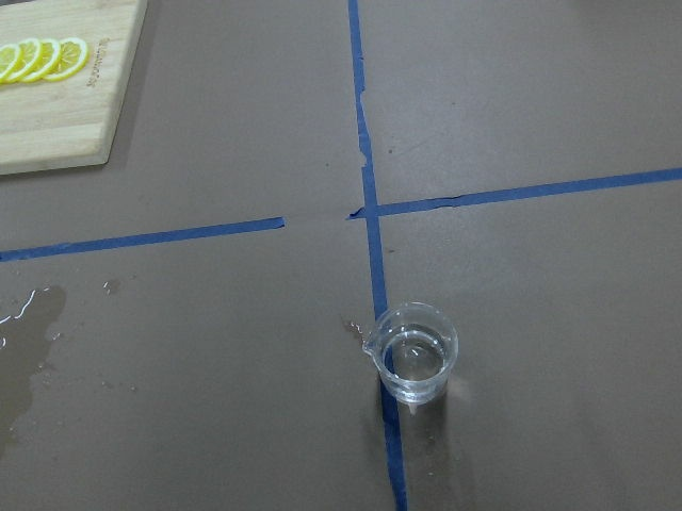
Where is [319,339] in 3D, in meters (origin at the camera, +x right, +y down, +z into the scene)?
(-0.016, 0.061, 0.350)

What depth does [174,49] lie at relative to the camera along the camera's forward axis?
0.516 meters

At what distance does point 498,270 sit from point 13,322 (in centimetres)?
37.7

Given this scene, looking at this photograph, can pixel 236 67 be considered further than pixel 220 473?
Yes

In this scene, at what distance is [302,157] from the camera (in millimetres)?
428

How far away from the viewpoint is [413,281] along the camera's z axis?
1.182 ft

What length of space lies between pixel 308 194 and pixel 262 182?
0.043 meters

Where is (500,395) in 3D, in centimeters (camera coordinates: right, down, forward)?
(10.1, 9.1, 31.6)

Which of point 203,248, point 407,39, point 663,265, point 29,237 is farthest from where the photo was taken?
point 407,39

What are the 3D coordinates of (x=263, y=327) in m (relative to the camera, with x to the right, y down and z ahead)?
(-0.057, 0.054, 0.359)

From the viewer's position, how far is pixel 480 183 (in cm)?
39.1

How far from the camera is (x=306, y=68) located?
0.477 meters

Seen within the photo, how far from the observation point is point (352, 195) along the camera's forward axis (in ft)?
1.319

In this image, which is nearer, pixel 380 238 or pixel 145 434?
pixel 145 434

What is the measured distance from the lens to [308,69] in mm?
476

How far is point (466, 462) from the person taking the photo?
301 mm

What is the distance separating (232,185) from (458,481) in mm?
285

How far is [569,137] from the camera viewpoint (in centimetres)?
40.0

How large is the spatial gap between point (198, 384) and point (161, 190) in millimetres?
180

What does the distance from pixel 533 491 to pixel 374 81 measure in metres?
0.353

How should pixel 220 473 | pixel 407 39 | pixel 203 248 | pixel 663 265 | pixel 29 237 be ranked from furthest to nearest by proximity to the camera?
pixel 407 39, pixel 29 237, pixel 203 248, pixel 663 265, pixel 220 473

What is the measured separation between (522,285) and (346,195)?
0.500 feet

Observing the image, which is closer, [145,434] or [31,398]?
[145,434]
